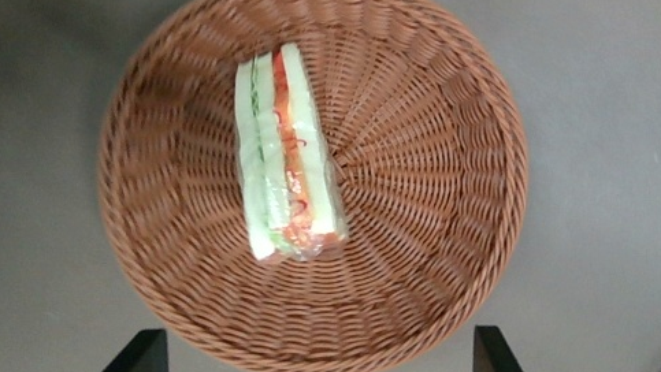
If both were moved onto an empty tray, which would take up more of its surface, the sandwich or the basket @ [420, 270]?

the basket

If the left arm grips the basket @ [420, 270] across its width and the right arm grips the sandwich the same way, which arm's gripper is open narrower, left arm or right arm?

right arm

